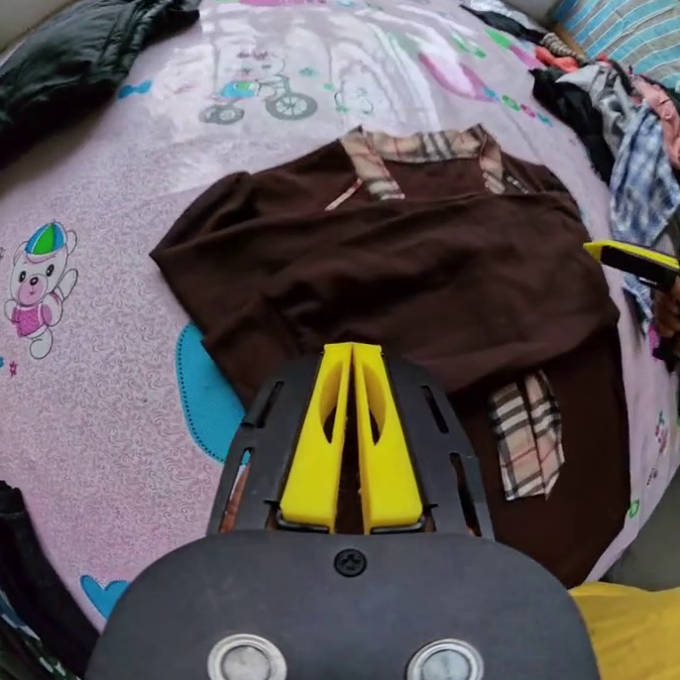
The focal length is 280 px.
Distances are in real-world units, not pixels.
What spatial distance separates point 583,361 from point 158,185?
0.534 m

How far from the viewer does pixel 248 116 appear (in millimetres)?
246

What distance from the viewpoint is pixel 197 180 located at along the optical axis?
227mm

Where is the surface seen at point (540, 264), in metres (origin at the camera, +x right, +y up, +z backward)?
(0.237, 0.092, -0.273)

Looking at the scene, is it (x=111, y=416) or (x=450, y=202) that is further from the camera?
(x=450, y=202)

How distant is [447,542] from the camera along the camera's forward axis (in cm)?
4.7

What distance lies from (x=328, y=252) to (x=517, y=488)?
1.003 ft

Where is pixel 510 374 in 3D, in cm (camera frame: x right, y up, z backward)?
(16.5, -3.2, -23.9)

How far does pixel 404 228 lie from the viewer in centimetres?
24.2

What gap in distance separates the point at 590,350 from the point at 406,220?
301 millimetres

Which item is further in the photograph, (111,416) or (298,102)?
(298,102)

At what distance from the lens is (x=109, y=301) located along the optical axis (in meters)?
0.199

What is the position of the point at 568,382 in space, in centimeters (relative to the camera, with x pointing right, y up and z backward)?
(27.8, -4.9, -26.8)

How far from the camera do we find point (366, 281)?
0.730ft

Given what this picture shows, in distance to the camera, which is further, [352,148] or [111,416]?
[352,148]

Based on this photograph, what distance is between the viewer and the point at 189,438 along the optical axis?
202 millimetres

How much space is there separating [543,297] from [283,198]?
0.297 m

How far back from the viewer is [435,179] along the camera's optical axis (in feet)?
0.889

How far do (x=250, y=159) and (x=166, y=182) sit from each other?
0.290ft

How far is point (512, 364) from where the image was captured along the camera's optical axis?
23.8 cm

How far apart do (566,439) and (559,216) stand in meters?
0.301
